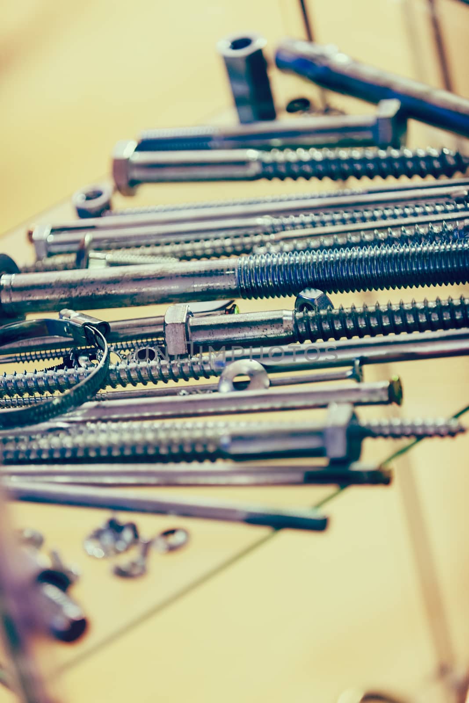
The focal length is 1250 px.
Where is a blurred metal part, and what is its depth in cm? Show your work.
Pixel: (168, 507)
Edge pixels: (8, 493), (325, 521)
Apparent size = √((325 - 8)² + (521 - 493)²) = 318 px
Physical size ≈ 7.7 cm
Distance from the camera = focal length · physical size / apparent size = 1250 · 7.7 / 318 = 30.3 cm
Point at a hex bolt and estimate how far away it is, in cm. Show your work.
Pixel: (285, 133)
Edge pixels: (138, 142), (405, 125)
Apparent size = √((405 - 138)² + (142 - 125)²) = 268 px
Physical size ≈ 9.2 cm
Distance from the camera = focal length · physical size / apparent size = 1250 · 9.2 / 268 = 42.9 cm
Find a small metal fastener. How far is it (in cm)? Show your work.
Pixel: (248, 76)
Edge pixels: (238, 34), (259, 120)
Apparent size = √((259 - 238)² + (120 - 34)²) = 89 px
Physical size ≈ 3.1 cm
Distance from the camera = focal length · physical size / apparent size = 1250 · 3.1 / 89 = 43.5 cm
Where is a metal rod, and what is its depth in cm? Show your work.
Pixel: (239, 400)
Edge pixels: (64, 418), (399, 392)
Apparent size = √((399 - 64)² + (418 - 392)²) = 336 px
Physical size ≈ 8.5 cm
Distance from the camera = focal length · physical size / apparent size = 1250 · 8.5 / 336 = 31.6 cm
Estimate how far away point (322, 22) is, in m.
0.484
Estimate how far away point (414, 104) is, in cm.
41.7
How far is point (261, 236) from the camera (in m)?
0.379
